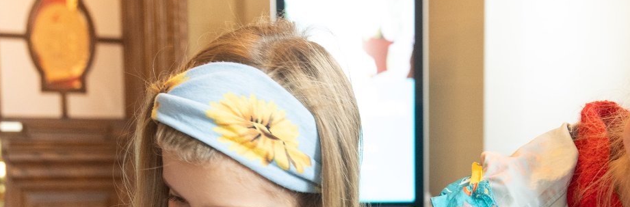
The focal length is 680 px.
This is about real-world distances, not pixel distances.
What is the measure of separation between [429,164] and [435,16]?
555mm

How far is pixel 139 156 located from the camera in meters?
1.00

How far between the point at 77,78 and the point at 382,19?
145 centimetres

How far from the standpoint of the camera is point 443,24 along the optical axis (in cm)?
240

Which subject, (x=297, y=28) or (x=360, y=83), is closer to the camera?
(x=297, y=28)

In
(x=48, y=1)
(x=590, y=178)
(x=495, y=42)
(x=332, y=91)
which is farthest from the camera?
(x=48, y=1)

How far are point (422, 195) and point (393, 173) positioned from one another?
12 centimetres

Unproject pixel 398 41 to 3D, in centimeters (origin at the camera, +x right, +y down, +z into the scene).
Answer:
(27, -20, 217)

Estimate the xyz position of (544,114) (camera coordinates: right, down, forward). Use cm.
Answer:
(76, 4, 221)

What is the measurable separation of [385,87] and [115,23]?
1344 millimetres

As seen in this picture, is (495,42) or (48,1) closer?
(495,42)

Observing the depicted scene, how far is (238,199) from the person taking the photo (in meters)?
0.88

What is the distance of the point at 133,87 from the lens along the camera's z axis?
2.98 metres

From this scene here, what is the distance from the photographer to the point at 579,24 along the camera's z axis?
86.5 inches

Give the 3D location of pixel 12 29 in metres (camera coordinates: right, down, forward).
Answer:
(-1.20, -0.29, 2.92)

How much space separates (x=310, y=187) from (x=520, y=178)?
0.29 m

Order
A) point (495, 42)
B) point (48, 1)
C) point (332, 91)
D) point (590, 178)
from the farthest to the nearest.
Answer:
point (48, 1) > point (495, 42) > point (332, 91) > point (590, 178)

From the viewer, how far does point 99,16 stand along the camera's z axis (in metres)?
2.96

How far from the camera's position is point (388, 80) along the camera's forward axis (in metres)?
2.18

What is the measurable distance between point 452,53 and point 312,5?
20.8 inches

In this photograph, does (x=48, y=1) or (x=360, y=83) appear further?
(x=48, y=1)

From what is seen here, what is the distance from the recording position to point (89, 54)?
2.98 meters

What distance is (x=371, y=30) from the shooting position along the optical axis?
218 cm
